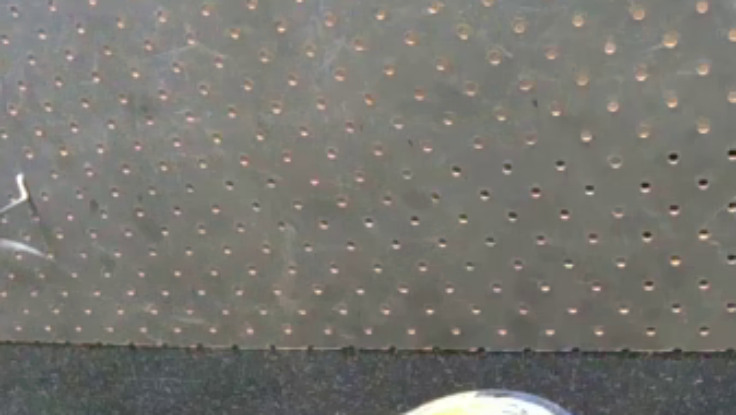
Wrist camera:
lens-to-pixel (544, 315) distance ... 0.366 m
pixel (669, 197) depth (from camera) ... 0.320 m
sensor-to-pixel (357, 381) distance ... 0.392 m
distance from camera to pixel (433, 293) ... 0.386 m
pixel (669, 197) / pixel (433, 293) distance ... 0.134 m
